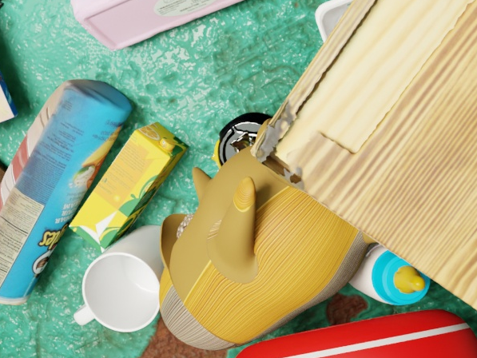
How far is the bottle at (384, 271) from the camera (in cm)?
60.8
